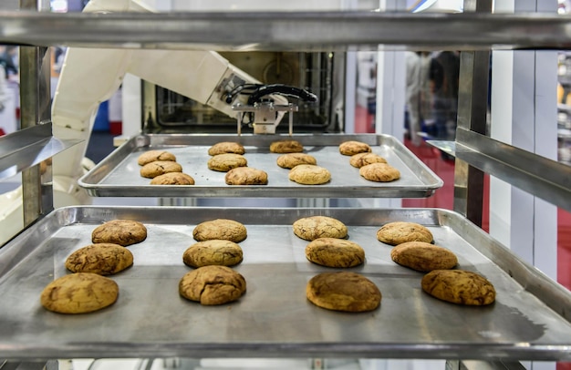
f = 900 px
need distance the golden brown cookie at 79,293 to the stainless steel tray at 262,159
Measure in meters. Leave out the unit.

0.555

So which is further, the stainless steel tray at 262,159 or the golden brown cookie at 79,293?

stainless steel tray

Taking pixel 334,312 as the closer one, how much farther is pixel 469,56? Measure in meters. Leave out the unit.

0.169

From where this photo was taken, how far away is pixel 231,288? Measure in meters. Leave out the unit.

1.030

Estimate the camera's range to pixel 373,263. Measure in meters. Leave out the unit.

1.138

